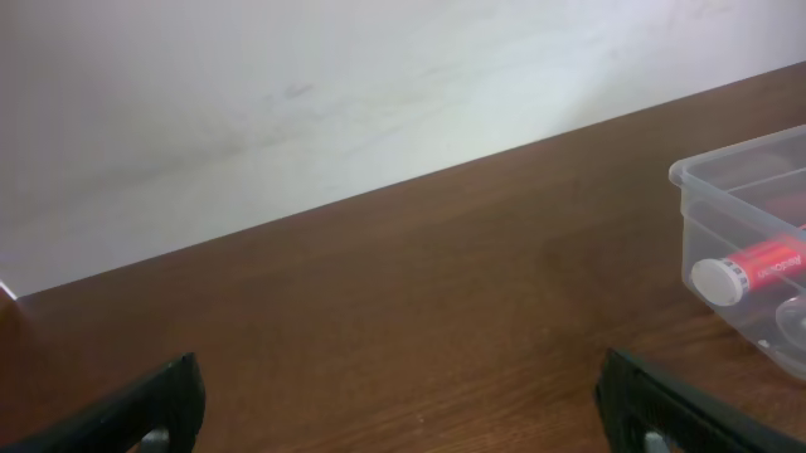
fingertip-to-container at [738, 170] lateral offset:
right by 234 mm
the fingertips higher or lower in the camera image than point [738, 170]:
lower
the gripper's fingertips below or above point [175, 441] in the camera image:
above
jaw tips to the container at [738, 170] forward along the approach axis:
202 mm
